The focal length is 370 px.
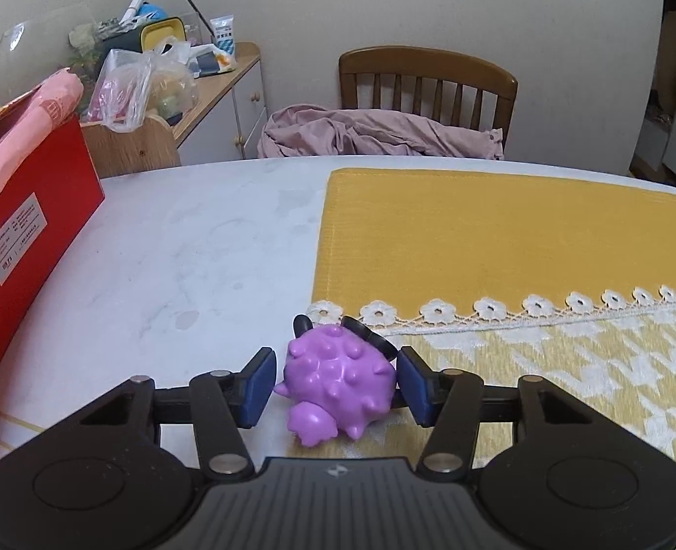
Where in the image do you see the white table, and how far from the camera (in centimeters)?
(183, 245), 27.5 centimeters

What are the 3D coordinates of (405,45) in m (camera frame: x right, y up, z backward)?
(0.176, 0.594, -0.806)

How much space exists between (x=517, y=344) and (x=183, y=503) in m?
0.195

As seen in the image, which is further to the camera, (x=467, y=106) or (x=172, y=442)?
(x=467, y=106)

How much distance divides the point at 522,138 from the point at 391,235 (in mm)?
962

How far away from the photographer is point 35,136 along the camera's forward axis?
7.40 inches

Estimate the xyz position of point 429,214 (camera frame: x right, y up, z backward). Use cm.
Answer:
(7.3, 4.8, -28.6)

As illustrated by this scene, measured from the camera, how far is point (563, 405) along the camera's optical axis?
7.8 cm

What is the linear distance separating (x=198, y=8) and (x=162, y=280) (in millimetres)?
860

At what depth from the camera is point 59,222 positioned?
26.8cm

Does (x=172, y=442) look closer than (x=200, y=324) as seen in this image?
Yes

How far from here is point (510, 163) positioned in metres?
0.354

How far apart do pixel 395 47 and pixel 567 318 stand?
0.819m

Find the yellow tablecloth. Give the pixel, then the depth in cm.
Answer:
(511, 236), 26.4 cm

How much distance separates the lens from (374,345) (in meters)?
0.150

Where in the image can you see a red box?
(21, 236)

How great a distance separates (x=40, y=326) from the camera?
216mm

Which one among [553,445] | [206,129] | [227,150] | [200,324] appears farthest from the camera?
[227,150]

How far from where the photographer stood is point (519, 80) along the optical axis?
2.783ft

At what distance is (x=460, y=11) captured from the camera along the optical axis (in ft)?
2.390

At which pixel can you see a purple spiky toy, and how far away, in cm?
(337, 380), 13.8 cm
